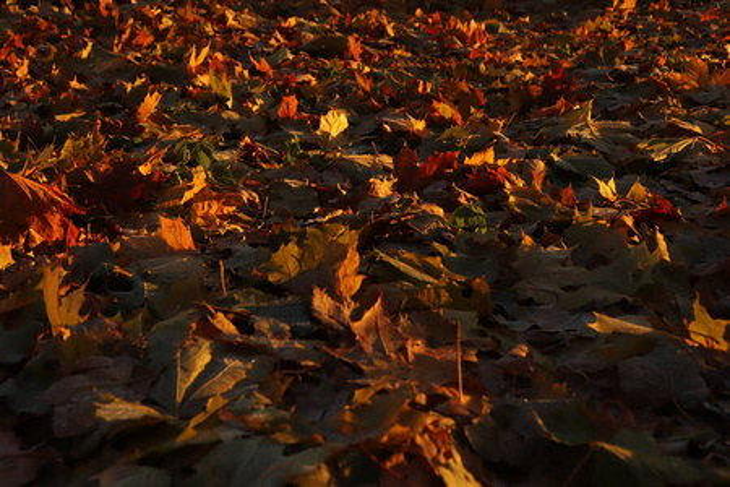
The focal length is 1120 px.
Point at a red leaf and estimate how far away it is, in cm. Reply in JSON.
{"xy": [119, 187], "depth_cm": 163.1}
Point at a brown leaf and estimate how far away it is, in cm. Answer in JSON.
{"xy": [377, 331], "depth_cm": 119.8}
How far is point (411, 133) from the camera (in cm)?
201.5
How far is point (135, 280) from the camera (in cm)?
137.1
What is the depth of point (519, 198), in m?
1.595
